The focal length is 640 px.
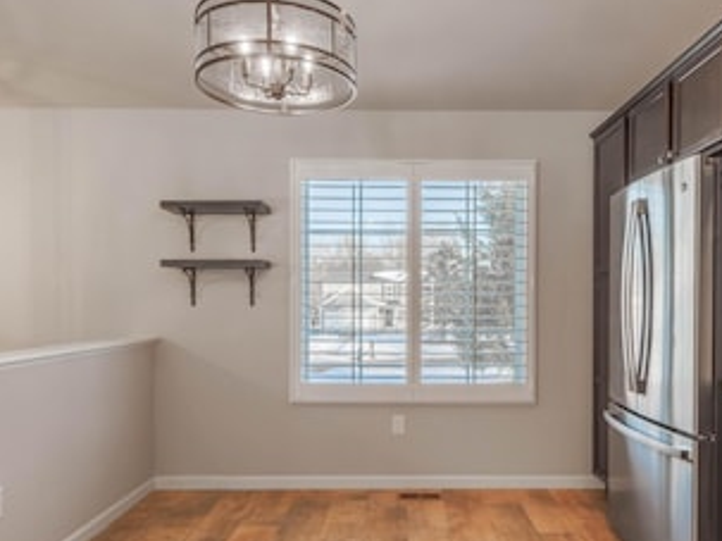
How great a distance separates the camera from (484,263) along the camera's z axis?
403cm

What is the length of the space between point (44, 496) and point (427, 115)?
9.87ft

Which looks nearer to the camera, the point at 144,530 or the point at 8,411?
the point at 8,411

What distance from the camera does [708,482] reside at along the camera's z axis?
229cm

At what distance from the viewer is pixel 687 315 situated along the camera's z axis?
7.82 feet

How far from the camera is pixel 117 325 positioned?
428 cm

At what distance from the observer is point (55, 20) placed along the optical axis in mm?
3470

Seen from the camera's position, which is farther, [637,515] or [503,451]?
[503,451]

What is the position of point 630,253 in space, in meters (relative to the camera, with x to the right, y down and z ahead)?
(1.25, -0.07, 2.84)

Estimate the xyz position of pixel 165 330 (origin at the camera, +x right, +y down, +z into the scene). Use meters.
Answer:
(-1.24, 0.40, 4.25)

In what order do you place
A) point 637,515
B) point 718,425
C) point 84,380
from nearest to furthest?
point 718,425 → point 637,515 → point 84,380

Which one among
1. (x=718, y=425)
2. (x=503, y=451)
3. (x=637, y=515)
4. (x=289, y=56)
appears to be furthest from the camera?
(x=503, y=451)

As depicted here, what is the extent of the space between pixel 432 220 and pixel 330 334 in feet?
3.23

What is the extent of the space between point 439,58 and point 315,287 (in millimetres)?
1573

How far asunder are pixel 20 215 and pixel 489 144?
3.07 metres

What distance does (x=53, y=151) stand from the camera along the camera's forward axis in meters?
4.34

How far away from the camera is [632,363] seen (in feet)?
9.13

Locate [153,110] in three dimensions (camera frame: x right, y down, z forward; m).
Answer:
(-1.31, -1.02, 4.30)

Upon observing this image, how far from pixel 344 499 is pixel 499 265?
5.75 feet

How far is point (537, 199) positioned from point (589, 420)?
1.48m

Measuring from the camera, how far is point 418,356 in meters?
4.04

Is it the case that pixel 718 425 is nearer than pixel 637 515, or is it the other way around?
pixel 718 425

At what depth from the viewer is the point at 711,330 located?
7.61 ft
